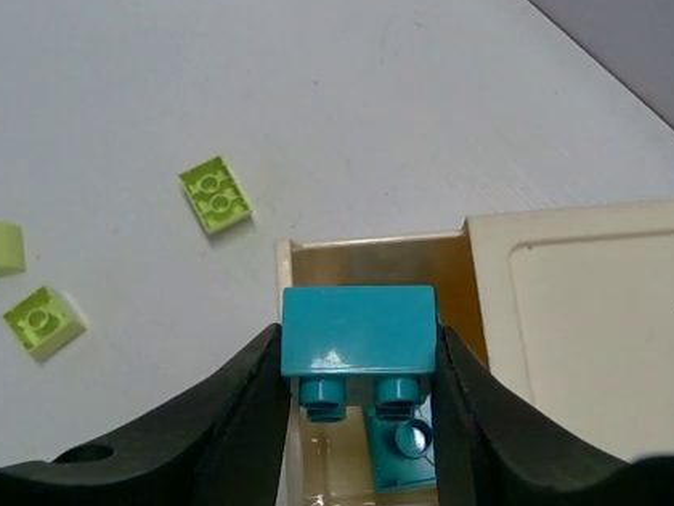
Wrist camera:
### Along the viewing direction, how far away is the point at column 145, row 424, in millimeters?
Approximately 90 millimeters.

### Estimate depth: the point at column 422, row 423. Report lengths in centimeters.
Depth: 19.5 centimeters.

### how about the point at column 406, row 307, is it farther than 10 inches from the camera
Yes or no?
no

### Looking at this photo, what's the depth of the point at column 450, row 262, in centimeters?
Its depth is about 18.6 centimeters.

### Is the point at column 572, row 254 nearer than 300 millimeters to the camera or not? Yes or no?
yes

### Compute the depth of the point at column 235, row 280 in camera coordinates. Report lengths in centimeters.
About 42.1 centimeters from the camera.

